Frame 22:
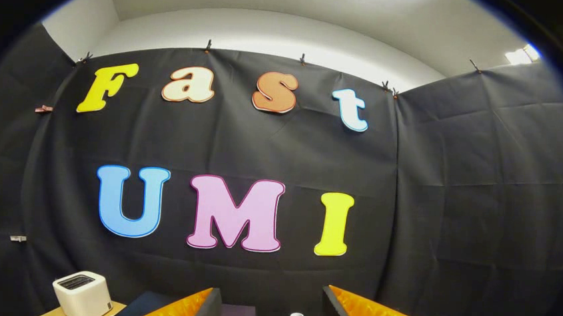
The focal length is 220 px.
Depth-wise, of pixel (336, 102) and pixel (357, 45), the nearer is pixel (336, 102).
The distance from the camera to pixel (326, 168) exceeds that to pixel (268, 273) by two hundred seven millimetres.
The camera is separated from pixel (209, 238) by seven hundred twenty-six millimetres.
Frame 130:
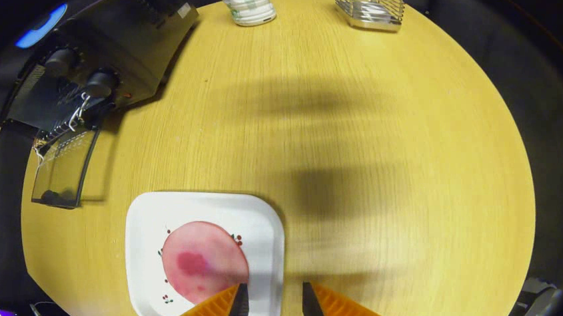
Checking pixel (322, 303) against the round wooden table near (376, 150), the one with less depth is pixel (322, 303).
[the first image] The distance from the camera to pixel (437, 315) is five hundred twenty-six millimetres.
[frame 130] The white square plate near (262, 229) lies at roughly one hundred fifty-seven millimetres from the camera.
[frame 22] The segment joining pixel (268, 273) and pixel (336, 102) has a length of nine hundred seventy-five millimetres.
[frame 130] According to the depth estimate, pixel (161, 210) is one hundred seventy-seven millimetres from the camera.
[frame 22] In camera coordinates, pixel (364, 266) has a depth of eight hundred sixty-five millimetres.
